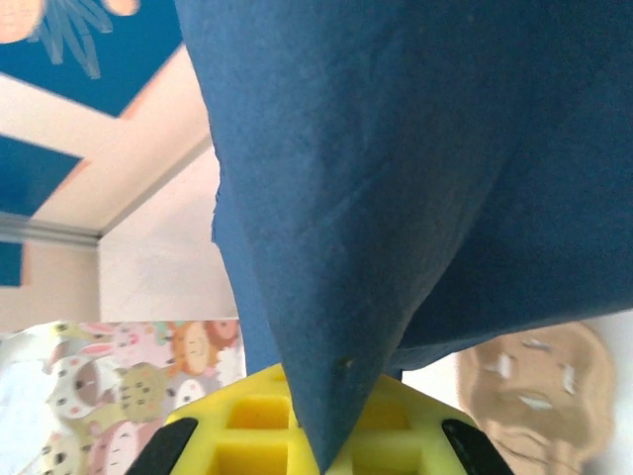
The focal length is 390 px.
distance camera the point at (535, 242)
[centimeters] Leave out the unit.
8.9
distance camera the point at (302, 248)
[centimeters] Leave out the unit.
5.9
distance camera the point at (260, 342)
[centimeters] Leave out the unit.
12.3
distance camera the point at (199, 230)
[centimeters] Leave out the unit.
65.3
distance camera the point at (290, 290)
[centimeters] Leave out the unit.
6.0
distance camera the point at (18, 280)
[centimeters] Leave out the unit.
78.9
